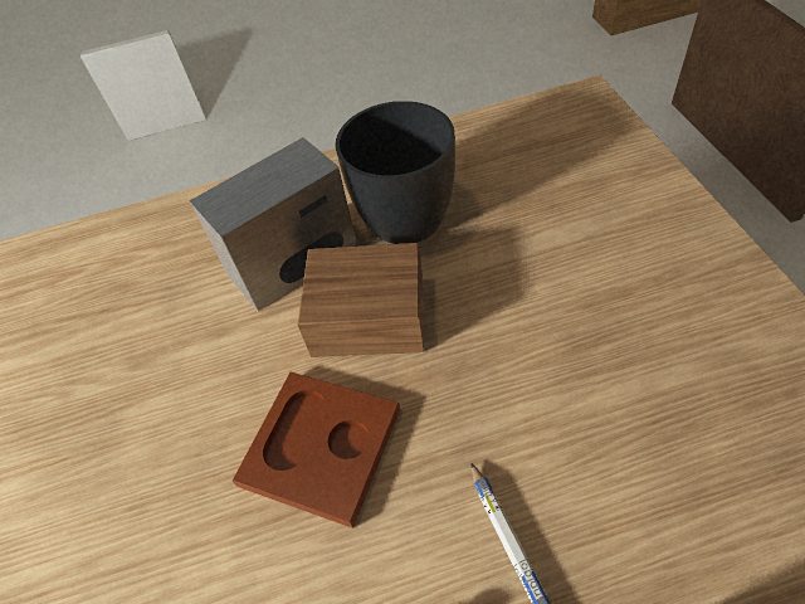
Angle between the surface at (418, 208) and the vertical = 5°
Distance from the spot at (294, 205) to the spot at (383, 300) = 3 inches
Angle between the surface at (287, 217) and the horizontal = 90°
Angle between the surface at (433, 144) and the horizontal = 85°
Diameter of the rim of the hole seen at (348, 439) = 1 inch
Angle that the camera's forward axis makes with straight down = 37°
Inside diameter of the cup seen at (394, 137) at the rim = 3 inches
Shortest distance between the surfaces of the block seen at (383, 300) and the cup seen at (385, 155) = 1 inch
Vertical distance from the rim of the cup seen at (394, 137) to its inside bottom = 3 inches
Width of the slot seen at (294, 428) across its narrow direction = 1 inch
